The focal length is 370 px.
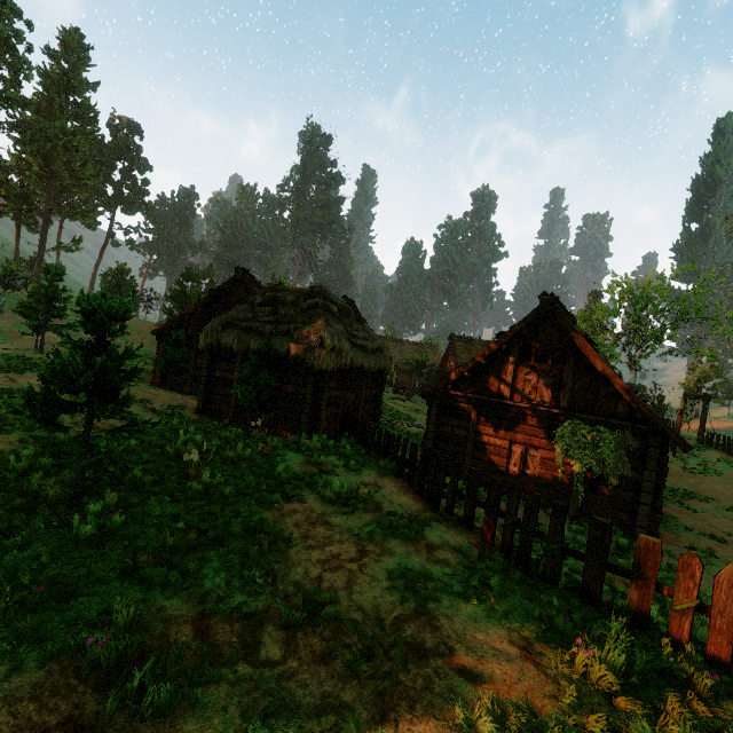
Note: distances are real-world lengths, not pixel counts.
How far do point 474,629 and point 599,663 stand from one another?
4.25ft

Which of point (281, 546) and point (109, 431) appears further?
point (109, 431)

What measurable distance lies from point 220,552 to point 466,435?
1202 cm

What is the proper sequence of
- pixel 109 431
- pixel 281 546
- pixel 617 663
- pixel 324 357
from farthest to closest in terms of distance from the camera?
pixel 324 357 > pixel 109 431 > pixel 281 546 > pixel 617 663

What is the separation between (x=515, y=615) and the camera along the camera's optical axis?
4898 millimetres

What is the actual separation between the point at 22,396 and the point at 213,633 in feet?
15.9

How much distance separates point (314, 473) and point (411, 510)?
2.65m

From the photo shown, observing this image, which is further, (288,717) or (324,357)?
(324,357)

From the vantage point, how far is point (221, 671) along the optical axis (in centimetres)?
350

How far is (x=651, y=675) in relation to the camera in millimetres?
4094

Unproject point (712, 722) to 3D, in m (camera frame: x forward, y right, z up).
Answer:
(3.67, 3.47, -3.56)

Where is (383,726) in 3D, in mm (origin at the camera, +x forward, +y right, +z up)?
(3197, 145, -3142)

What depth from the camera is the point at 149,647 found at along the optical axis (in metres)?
3.68

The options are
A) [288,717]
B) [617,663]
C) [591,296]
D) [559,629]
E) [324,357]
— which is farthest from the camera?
[591,296]

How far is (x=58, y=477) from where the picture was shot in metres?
7.01

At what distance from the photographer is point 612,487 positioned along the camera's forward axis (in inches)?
494

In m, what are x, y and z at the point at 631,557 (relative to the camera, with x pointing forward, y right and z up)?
(10.43, 7.55, -5.43)

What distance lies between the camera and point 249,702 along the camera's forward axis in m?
3.27

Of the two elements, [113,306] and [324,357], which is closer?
[113,306]

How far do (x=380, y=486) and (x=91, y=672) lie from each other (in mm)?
6686

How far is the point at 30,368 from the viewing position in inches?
631

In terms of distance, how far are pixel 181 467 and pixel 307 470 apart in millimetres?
2958

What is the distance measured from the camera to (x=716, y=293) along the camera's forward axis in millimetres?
78188
